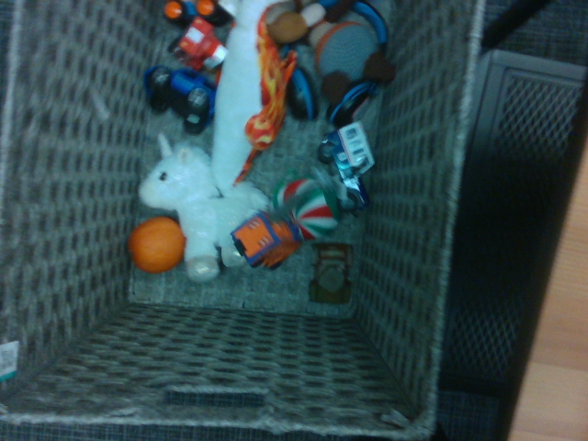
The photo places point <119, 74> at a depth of 62 cm.
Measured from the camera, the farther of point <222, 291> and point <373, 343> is point <222, 291>.
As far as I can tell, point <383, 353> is 61 cm from the camera.
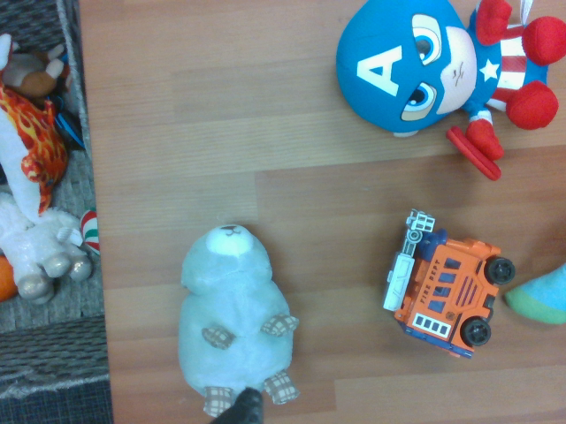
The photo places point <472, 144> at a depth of 36 cm.
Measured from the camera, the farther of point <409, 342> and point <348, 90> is point <409, 342>.
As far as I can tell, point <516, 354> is 42 cm from the camera.
